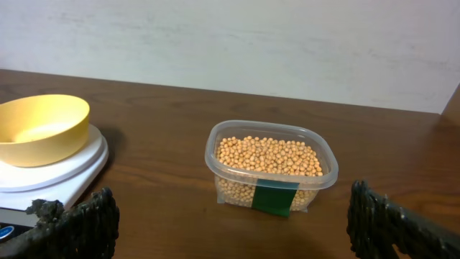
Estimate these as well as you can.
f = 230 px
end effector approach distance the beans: 19 centimetres
